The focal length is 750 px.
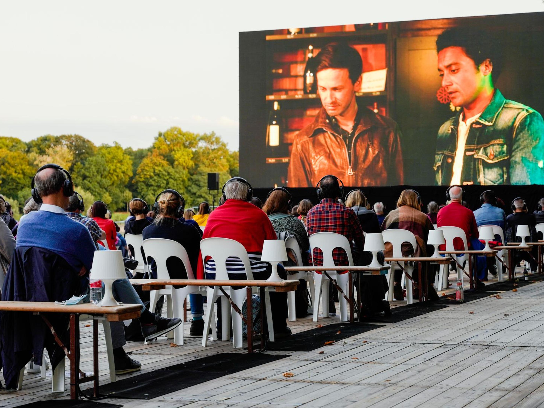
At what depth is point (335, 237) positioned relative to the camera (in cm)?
691

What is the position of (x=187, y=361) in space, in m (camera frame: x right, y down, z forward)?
(-0.57, 1.06, 5.07)

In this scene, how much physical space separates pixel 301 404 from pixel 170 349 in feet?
6.97

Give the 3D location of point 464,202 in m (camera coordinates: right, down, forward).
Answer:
(3.01, -0.02, 11.80)

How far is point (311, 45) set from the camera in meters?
20.3

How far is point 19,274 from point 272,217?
3.00 meters

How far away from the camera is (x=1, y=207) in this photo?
6.50 metres

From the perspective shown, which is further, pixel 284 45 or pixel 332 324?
pixel 284 45

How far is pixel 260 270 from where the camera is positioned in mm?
5808

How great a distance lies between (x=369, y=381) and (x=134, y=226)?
4.07 m

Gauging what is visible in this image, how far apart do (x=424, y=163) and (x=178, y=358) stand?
15028mm

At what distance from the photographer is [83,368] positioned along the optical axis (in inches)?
192

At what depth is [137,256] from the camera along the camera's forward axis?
759 centimetres

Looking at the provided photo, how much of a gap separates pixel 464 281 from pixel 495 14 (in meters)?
10.3

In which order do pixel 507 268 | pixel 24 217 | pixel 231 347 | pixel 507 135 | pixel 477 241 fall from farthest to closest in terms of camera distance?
pixel 507 135 > pixel 507 268 > pixel 477 241 > pixel 231 347 > pixel 24 217

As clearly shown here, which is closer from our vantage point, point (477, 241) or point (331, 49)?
point (477, 241)

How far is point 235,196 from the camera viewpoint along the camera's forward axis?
591cm

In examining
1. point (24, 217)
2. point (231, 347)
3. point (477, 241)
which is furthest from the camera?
point (477, 241)

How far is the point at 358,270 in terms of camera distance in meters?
6.43

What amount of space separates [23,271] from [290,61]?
17.0 meters

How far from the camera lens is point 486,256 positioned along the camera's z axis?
32.6 ft

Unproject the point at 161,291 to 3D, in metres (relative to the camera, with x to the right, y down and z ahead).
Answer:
(-0.88, 0.70, 6.01)

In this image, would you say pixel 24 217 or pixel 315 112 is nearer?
pixel 24 217
